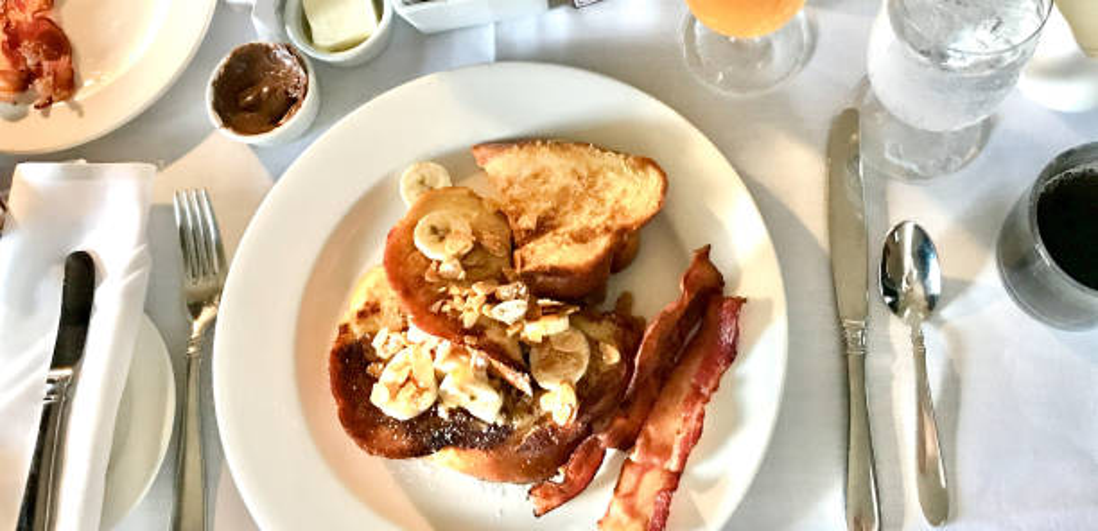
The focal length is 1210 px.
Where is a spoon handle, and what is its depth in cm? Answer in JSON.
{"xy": [928, 443], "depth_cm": 59.4}
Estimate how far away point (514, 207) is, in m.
0.643
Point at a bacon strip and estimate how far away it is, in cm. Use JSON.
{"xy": [641, 386], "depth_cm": 60.9}
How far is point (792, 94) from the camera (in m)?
0.661
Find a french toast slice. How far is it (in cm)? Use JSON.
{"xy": [458, 429], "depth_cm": 60.6}
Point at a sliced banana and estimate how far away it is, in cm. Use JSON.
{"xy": [406, 384], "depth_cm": 60.2}
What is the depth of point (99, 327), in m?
0.641
